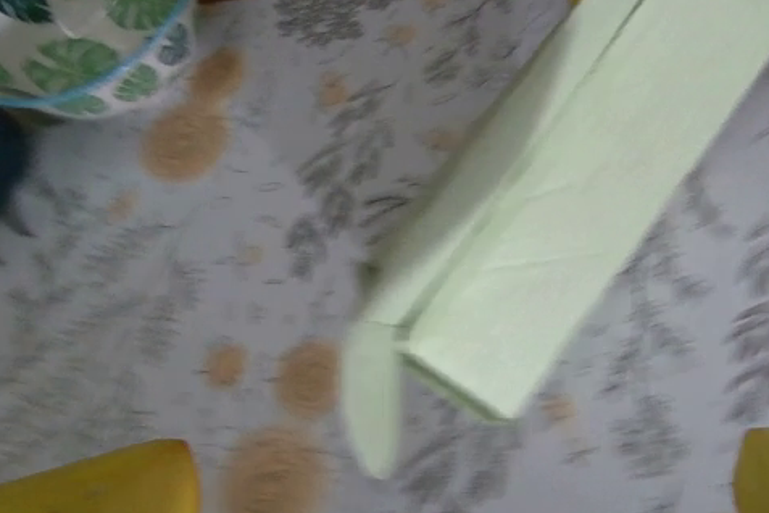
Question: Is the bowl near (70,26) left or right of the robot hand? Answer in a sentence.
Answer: In the photo, the bowl near (70,26) is found to the left of the gripper.

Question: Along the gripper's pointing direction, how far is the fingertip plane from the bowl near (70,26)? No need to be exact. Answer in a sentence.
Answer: Along the tool axis, the bowl near (70,26) sits beyond the tool tip by 11 inches.

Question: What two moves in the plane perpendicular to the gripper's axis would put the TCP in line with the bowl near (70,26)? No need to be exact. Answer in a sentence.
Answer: Aligning the claw with the bowl near (70,26) in gripper coordinates takes 8 inches left and 1 inch up.

